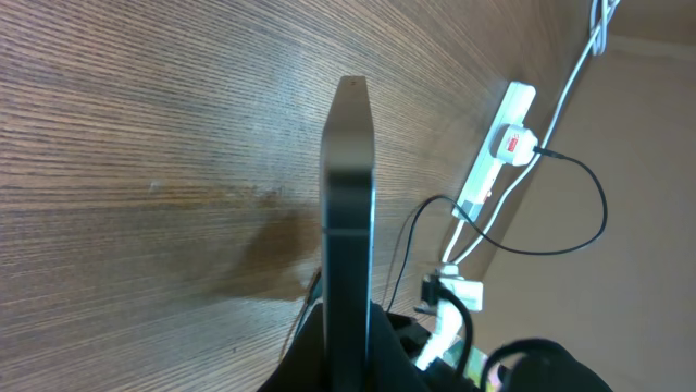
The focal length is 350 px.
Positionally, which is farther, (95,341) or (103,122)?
(95,341)

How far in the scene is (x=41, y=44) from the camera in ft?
0.424

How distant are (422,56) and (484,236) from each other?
1.660 ft

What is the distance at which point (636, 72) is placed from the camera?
0.713 meters

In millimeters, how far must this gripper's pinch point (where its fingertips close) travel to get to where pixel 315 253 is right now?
220

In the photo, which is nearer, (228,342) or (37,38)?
(37,38)

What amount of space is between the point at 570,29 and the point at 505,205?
1.105 feet

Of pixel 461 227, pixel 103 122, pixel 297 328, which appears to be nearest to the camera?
pixel 103 122

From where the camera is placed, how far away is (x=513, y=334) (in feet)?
2.805

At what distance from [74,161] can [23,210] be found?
0.028m

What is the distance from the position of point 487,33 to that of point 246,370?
16.23 inches

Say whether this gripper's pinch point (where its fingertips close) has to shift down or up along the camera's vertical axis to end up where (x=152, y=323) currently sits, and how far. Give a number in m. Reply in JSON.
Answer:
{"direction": "down", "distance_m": 0.045}

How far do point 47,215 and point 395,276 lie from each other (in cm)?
38.2

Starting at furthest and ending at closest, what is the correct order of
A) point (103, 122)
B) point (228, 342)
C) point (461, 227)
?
point (461, 227)
point (228, 342)
point (103, 122)

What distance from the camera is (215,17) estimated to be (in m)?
0.170

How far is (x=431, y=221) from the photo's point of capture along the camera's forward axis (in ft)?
1.566

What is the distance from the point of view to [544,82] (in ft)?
1.923

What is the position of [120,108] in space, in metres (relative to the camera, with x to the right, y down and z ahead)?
(-0.102, -0.040, 0.156)

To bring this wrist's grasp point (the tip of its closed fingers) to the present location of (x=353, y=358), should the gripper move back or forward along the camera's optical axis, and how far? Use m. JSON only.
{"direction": "back", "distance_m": 0.028}

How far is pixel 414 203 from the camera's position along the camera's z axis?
41.6 centimetres

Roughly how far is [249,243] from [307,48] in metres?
0.135

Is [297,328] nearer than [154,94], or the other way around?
[154,94]

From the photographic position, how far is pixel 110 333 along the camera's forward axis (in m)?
0.198

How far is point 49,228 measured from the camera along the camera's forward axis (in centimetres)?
15.5

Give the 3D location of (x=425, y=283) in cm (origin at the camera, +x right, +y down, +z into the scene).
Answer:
(6.0, 6.7, 27.3)

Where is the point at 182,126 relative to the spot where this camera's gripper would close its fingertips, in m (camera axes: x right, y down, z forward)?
(-0.084, -0.070, 0.084)

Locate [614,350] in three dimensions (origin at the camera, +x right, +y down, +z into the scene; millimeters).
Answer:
(561, 322, 733)
